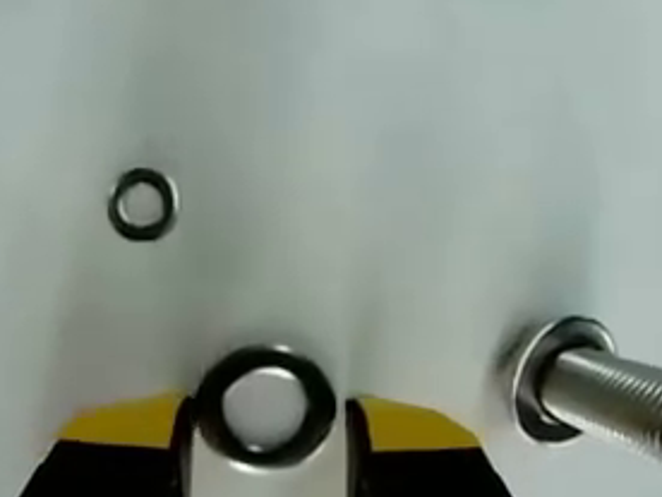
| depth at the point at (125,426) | 87 millimeters |
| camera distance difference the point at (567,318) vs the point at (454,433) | 32 millimeters |
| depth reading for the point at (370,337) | 129 millimeters |
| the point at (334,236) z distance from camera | 128 millimeters |
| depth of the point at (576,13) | 140 millimeters |
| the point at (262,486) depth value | 125 millimeters |
